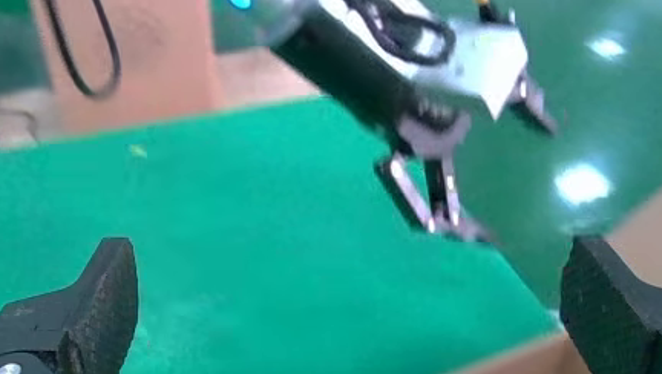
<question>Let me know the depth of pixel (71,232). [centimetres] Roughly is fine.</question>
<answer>63 centimetres.</answer>
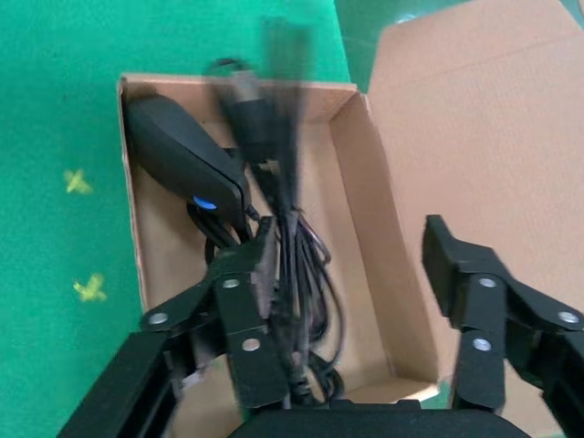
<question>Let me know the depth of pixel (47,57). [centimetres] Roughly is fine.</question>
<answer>28 centimetres.</answer>
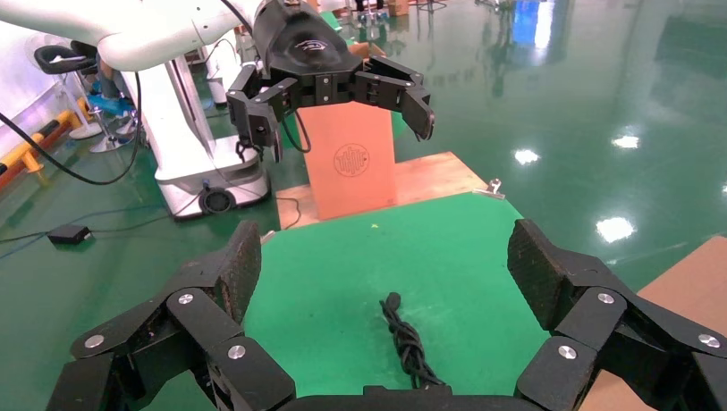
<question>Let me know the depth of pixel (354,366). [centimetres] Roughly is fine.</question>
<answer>56 centimetres.</answer>
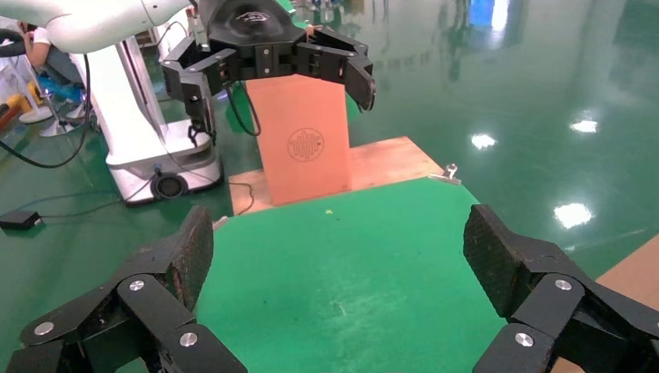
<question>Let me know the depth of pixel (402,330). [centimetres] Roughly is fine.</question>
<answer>58 centimetres.</answer>
